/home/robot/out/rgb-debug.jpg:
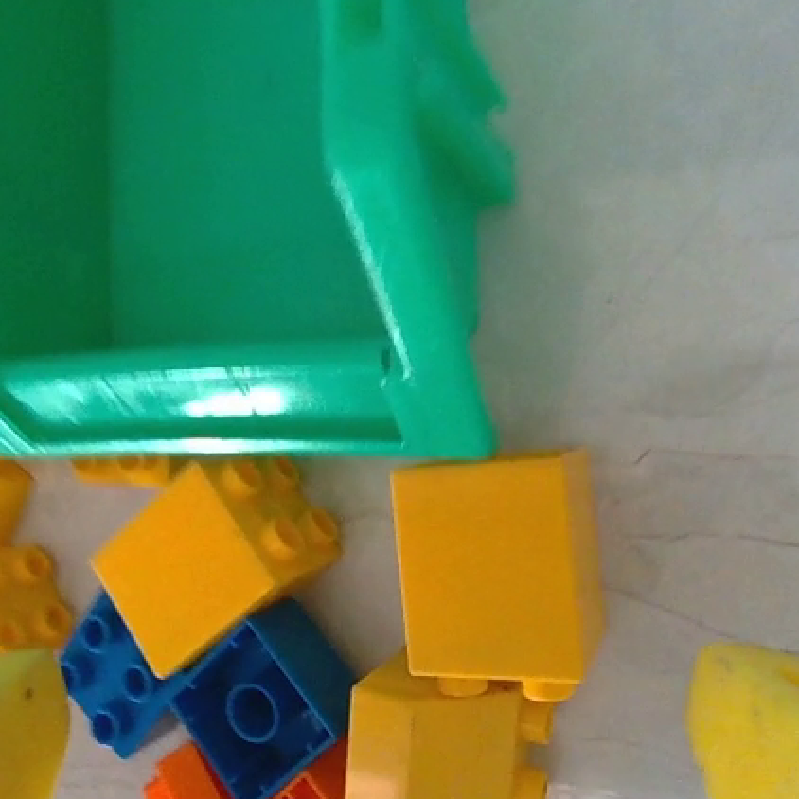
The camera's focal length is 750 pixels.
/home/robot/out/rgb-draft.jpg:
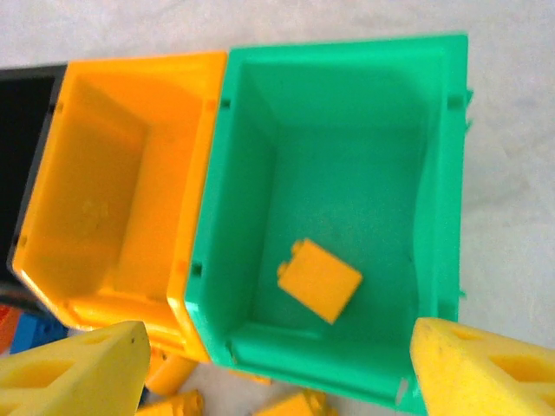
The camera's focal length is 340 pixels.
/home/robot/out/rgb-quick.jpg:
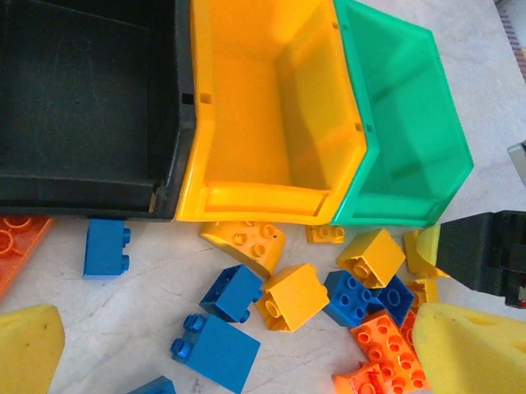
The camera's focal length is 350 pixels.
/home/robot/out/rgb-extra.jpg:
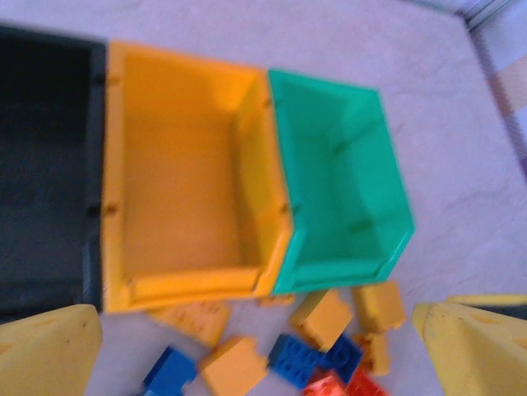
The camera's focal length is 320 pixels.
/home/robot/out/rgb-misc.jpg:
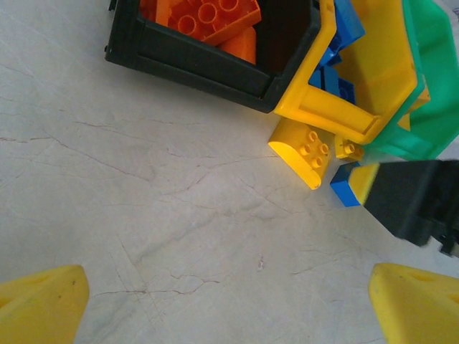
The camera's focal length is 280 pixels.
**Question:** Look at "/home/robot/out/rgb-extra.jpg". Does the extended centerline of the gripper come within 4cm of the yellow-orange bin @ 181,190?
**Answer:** Nope.

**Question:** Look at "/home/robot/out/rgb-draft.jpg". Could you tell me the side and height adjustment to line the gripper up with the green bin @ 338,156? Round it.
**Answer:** Shift it 4cm to the right and 0cm up.

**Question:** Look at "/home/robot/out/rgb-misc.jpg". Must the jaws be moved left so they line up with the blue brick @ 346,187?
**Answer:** Nope.

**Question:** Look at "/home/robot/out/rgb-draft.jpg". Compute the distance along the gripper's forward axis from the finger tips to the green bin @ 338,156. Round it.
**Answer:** Close to 16cm.

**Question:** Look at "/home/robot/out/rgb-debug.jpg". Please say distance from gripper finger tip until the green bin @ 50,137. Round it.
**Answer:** 16cm, roughly.

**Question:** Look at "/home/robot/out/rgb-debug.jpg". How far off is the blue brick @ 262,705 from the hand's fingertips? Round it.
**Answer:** Looks like 8cm.

